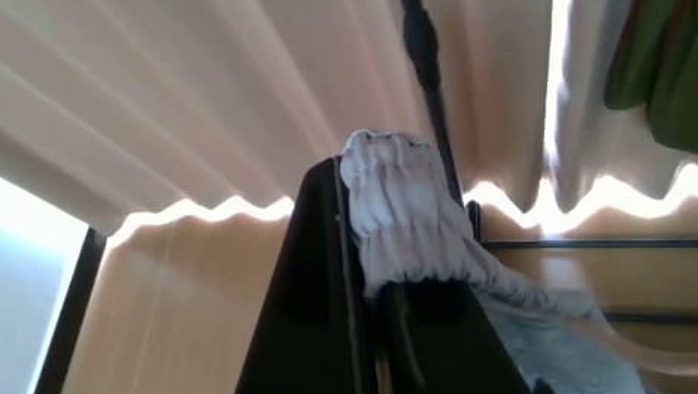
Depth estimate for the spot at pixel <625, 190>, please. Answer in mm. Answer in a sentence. Along the camera's viewing axis, the spot at pixel <625, 190> is 1200 millimetres out.
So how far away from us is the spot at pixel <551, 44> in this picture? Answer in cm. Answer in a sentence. The spot at pixel <551, 44> sits 77.2 centimetres from the camera.
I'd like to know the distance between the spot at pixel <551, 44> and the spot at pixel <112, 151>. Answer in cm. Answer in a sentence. A string stretched from the spot at pixel <551, 44> to the spot at pixel <112, 151> would measure 102.8 centimetres.
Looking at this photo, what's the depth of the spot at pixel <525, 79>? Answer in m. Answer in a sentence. Along the camera's viewing axis, the spot at pixel <525, 79> is 0.867 metres out.
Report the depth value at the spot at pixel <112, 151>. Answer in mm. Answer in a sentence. The estimated depth of the spot at pixel <112, 151> from the camera is 1212 millimetres.
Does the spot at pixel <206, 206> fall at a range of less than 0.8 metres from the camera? no
